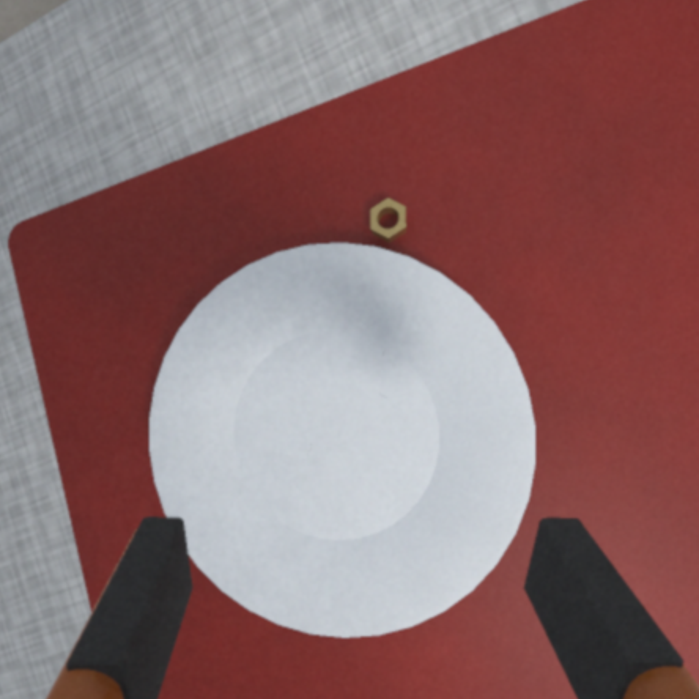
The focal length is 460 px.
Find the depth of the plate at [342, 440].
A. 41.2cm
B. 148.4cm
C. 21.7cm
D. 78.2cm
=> C
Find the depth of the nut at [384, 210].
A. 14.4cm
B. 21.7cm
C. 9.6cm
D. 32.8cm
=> B
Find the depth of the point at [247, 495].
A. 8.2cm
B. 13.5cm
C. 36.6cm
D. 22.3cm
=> D
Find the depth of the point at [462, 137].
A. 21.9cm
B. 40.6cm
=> A
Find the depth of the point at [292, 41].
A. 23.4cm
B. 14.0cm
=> A
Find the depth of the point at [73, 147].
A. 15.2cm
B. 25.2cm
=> B
